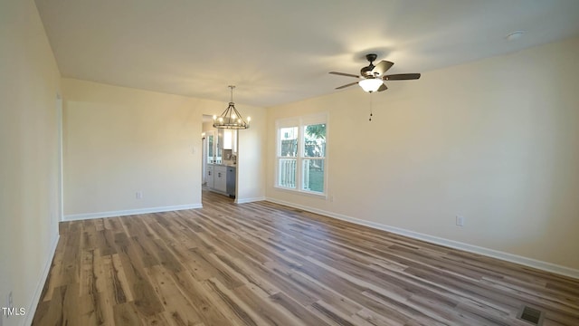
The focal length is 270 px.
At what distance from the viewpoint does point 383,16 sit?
2.43 meters

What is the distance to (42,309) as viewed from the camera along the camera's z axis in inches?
81.8

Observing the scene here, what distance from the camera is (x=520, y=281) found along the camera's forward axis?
2717 millimetres

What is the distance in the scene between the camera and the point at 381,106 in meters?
4.48

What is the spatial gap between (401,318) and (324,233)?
2.20 m

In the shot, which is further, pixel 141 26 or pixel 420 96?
pixel 420 96

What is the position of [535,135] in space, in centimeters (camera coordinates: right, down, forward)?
(282, -32, 306)

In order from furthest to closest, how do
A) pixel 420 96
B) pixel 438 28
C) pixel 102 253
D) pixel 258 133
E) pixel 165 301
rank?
pixel 258 133 → pixel 420 96 → pixel 102 253 → pixel 438 28 → pixel 165 301

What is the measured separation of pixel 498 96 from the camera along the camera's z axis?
329 centimetres

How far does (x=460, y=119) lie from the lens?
3611 millimetres

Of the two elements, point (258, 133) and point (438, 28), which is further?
point (258, 133)

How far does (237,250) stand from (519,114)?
149 inches

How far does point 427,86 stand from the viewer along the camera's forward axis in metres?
3.92

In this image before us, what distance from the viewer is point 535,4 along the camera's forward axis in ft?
7.30

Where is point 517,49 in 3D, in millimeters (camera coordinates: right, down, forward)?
(2650, -1322, 3100)

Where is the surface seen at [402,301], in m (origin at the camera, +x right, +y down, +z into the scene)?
(0.97, 1.19, 2.29)

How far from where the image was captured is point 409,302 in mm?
2275

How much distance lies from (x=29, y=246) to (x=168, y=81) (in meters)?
3.29

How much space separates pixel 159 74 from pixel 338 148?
337 centimetres

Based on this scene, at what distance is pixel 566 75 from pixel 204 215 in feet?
18.4

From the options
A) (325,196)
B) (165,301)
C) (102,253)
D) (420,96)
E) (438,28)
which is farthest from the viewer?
(325,196)

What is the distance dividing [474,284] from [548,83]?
237cm

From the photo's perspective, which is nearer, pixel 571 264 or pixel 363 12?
pixel 363 12
